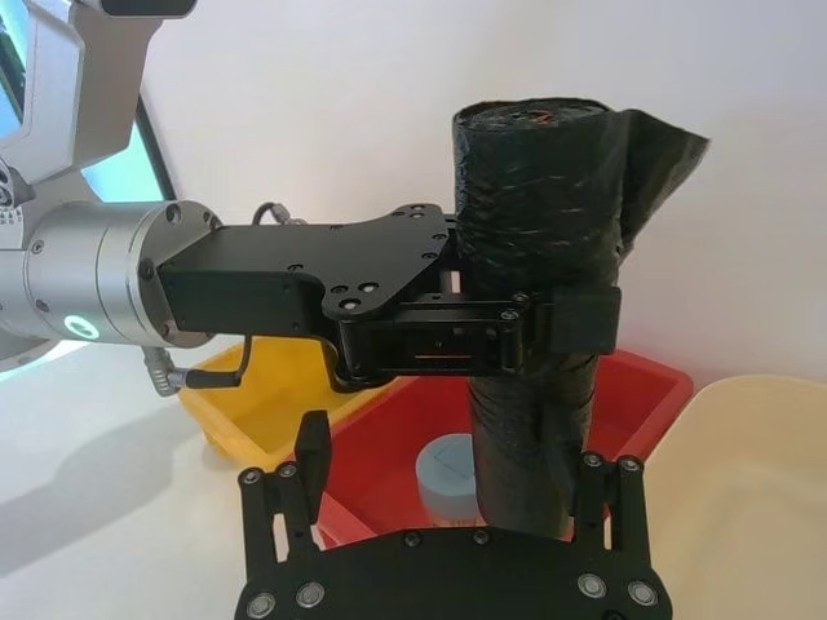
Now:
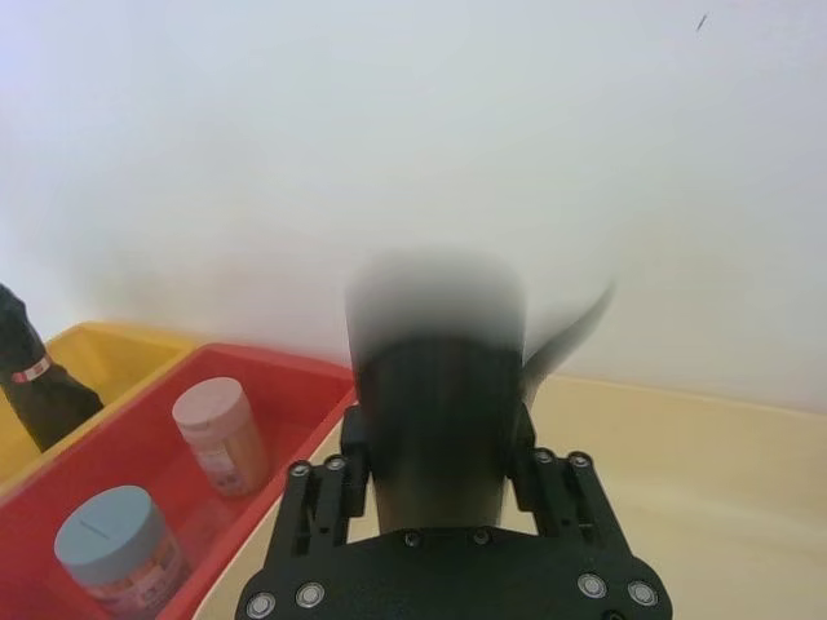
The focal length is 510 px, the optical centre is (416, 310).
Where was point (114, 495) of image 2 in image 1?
[460, 441]
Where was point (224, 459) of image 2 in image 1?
hidden
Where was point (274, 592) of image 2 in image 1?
on the gripper
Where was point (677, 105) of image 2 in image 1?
out of view
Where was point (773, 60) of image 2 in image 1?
out of view
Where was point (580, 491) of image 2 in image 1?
on the gripper
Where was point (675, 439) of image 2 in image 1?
out of view
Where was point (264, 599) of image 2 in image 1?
on the gripper
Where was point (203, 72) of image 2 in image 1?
[582, 51]
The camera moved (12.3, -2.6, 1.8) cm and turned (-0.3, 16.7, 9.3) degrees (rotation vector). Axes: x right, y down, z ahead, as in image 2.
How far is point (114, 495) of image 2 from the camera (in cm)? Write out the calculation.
Same point in image 1: (460, 441)
Lens distortion: small
Without the rotation = (460, 441) rotated by (0.3, -16.7, -9.3) degrees = (331, 443)
Parallax in x = 331 - 114 = 217 px
Pixels from centre = 331 - 416 = -85 px
Depth = (focal length * move right - pixels from centre * move ahead) / parallax = (510 * 12.3 - (-85) * 1.8) / 217 = (6273 - (-153)) / 217 = 6426 / 217 = 29.6 cm
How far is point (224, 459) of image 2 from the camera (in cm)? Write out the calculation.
Same point in image 1: hidden, so can't triangulate
Depth by eye ~ 36.1 cm
